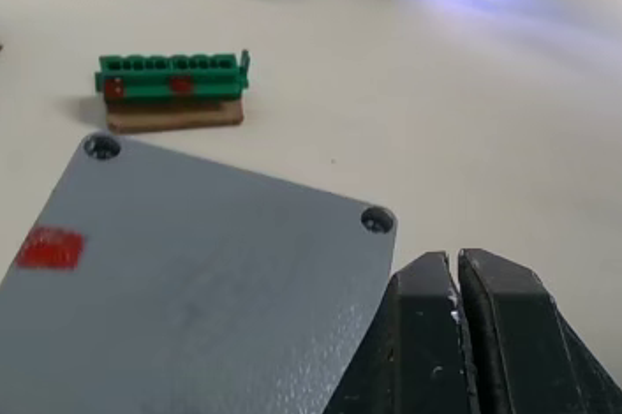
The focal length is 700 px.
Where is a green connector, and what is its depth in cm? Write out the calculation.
Pixel: (127, 78)
Endpoints: (95, 80), (247, 75)
Size in the image = √((247 − 95)² + (80 − 75)²) = 152 px
True size ≈ 4.8 cm
Depth = focal length × true size / size in the image = 700 × 4.8 / 152 = 22.1 cm
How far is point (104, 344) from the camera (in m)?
0.121
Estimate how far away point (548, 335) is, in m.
0.071
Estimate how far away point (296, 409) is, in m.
0.123
